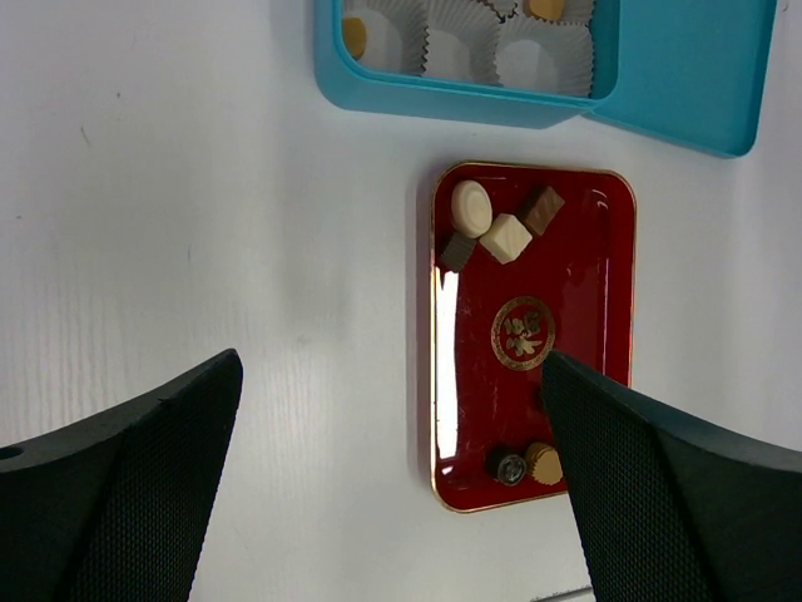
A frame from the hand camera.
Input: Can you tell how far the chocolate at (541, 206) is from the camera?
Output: The distance from the camera to the chocolate at (541, 206) is 13.5 inches.
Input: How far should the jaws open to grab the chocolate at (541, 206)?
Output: The chocolate at (541, 206) is approximately 0.9 inches in width.
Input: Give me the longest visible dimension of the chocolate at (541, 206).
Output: Based on the photo, the length of the chocolate at (541, 206) is estimated at 1.3 inches.
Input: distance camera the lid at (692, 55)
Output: The camera's distance to the lid at (692, 55) comes out to 15.6 inches.
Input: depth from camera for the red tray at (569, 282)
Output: The estimated depth of the red tray at (569, 282) from the camera is 14.7 inches.
